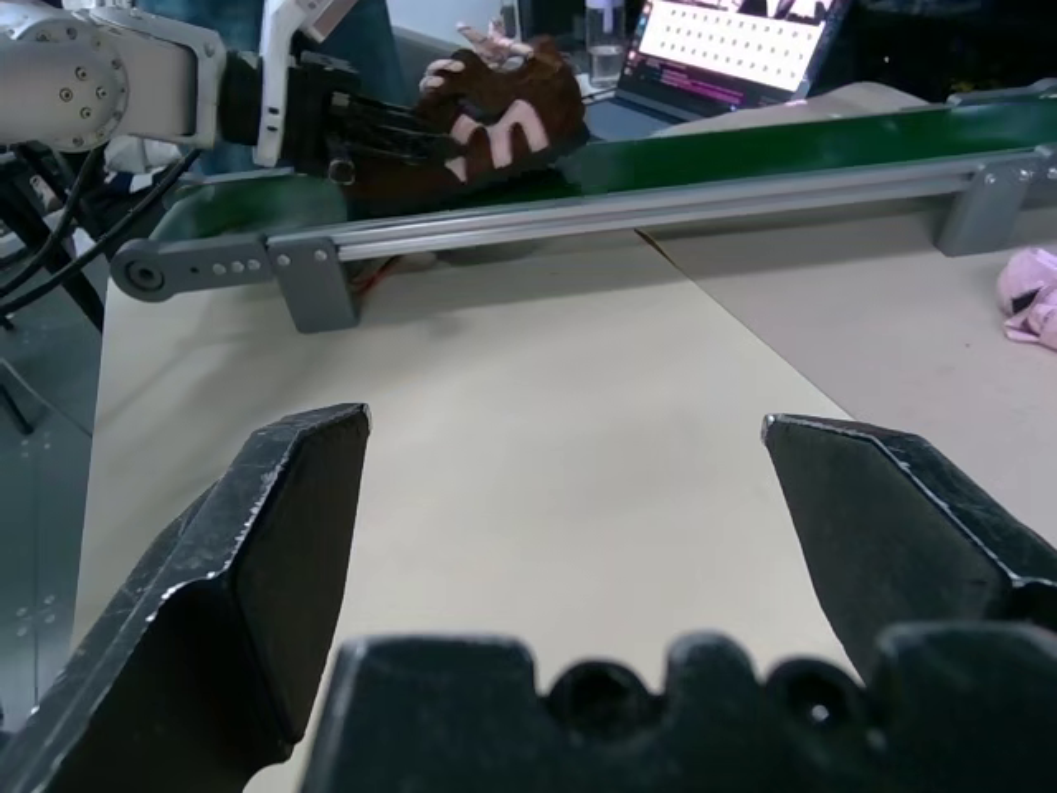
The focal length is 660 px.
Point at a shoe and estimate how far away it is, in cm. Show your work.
Pixel: (516, 119)
Opposite edges: (433, 65), (481, 189)
Apparent size = √((481 − 433)² + (189 − 65)²) = 133 px
Physical size ≈ 7.6 cm
Depth = focal length × physical size / apparent size = 660 × 7.6 / 133 = 37.7 cm
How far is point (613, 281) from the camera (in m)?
0.465
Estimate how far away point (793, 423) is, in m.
0.095
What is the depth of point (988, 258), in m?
0.451
